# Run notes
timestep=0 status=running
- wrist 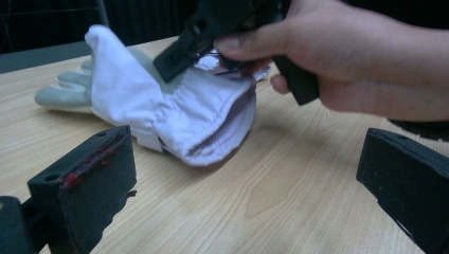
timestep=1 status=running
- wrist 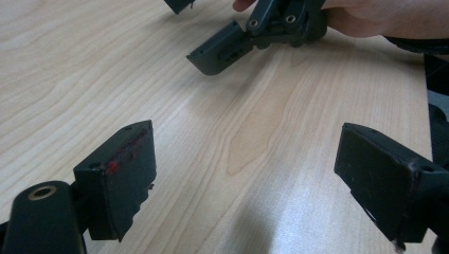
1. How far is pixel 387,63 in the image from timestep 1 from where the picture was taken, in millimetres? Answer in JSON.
{"value_mm": 243}
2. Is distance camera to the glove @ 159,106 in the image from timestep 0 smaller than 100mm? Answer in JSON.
{"value": false}
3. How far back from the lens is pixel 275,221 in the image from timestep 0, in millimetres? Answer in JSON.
{"value_mm": 149}
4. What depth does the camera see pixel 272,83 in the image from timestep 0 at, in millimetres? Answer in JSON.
{"value_mm": 195}
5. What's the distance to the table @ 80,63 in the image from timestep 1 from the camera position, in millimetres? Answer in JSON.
{"value_mm": 170}
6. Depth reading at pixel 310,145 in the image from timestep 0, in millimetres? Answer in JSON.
{"value_mm": 217}
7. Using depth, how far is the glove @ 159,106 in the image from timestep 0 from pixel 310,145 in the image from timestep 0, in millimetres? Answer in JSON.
{"value_mm": 144}
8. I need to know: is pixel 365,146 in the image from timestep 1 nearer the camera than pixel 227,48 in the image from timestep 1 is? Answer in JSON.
{"value": true}
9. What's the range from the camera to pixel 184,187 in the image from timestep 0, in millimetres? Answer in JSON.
{"value_mm": 174}
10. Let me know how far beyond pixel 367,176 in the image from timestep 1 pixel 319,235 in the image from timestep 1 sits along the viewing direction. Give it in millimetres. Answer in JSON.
{"value_mm": 44}
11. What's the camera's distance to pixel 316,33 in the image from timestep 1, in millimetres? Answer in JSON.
{"value_mm": 221}
